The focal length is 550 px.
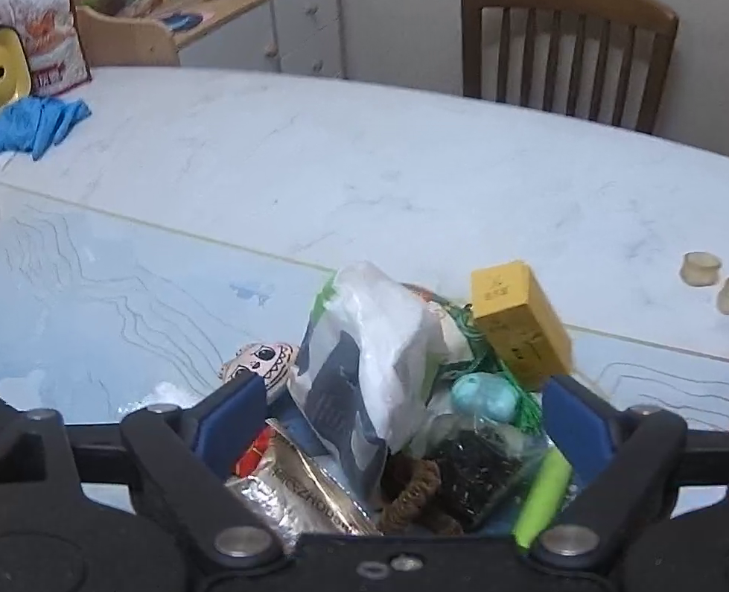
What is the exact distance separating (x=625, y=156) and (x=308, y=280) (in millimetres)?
337

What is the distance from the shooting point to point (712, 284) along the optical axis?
1.197 ft

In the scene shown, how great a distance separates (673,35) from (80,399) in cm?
111.8

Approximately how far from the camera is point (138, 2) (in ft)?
2.92

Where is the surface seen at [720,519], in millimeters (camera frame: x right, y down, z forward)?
(43, 29, 55)

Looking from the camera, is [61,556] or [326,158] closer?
[61,556]

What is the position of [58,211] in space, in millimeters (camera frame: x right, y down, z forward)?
(-315, -79, 503)

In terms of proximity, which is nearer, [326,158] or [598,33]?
[326,158]

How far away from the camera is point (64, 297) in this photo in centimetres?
41.2

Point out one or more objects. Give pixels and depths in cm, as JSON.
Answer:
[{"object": "desk", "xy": [421, 161], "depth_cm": 50.8}]

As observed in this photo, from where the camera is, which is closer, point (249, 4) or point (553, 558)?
point (553, 558)

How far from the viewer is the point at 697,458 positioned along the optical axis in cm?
7.8

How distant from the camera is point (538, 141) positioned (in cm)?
52.3

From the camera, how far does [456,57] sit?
3.972 feet

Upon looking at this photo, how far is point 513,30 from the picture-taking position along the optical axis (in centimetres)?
106.3

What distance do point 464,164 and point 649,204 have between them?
0.18 meters

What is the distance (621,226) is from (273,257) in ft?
0.93

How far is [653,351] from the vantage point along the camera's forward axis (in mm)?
331
